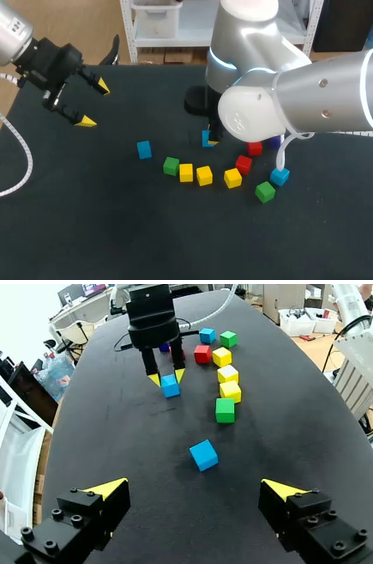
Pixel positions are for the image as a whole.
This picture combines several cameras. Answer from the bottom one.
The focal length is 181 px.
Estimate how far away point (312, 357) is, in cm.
145.3
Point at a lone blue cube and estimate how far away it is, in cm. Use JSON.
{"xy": [202, 455], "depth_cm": 24.8}
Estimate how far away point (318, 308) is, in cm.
169.1
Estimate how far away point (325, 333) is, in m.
1.668
